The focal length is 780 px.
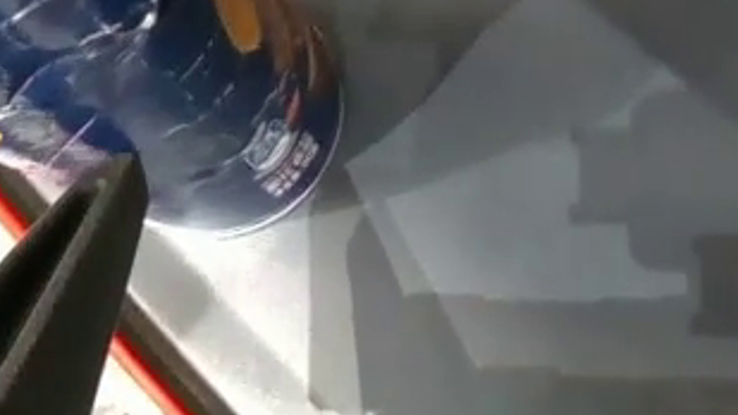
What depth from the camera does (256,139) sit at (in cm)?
17.0

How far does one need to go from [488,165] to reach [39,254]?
5.17 inches

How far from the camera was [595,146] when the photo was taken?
20.5 centimetres

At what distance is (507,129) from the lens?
0.209 meters

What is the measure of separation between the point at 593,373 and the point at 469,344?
1.23 inches

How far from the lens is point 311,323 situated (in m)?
0.205

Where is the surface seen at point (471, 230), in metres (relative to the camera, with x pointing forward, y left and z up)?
(0.204, -0.027, -0.006)

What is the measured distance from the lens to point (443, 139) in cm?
21.1

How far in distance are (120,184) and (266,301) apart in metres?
0.096

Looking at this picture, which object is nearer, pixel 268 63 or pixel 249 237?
pixel 268 63

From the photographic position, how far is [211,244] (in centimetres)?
21.4

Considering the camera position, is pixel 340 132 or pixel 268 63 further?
pixel 340 132

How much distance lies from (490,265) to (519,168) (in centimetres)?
2.8

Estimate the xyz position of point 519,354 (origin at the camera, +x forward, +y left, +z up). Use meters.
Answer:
(0.195, -0.038, -0.037)

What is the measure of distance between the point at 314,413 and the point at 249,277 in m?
0.040

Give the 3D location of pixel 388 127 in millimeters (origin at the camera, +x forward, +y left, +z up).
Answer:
(214, -5, 22)

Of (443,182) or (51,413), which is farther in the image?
(443,182)

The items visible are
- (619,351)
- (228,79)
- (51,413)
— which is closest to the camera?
(51,413)

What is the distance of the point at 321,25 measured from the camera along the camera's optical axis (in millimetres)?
224

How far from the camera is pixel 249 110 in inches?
6.26

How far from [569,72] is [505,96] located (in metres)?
0.019

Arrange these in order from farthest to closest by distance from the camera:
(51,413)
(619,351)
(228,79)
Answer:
(619,351) > (228,79) > (51,413)

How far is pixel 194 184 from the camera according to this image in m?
0.168
